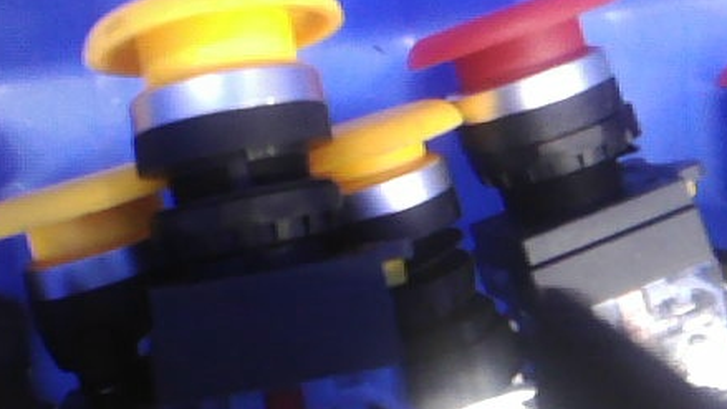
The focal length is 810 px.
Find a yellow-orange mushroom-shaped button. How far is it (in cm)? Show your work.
Position in the image: (179, 32)
Opposite edges: (85, 50), (339, 5)
Apparent span = √((339 - 85)² + (50 - 5)²) = 258 px
Real span ≈ 3.8 cm
Depth = focal length · real span / apparent span = 810 · 3.8 / 258 = 11.9 cm
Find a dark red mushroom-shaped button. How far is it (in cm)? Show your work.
Position in the image: (532, 35)
Opposite edges: (508, 8), (532, 73)
Apparent span = √((532 - 508)² + (73 - 8)²) = 69 px
Real span ≈ 1.3 cm
Depth = focal length · real span / apparent span = 810 · 1.3 / 69 = 15.3 cm
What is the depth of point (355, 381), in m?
0.11
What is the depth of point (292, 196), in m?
0.11
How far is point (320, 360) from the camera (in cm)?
10.7
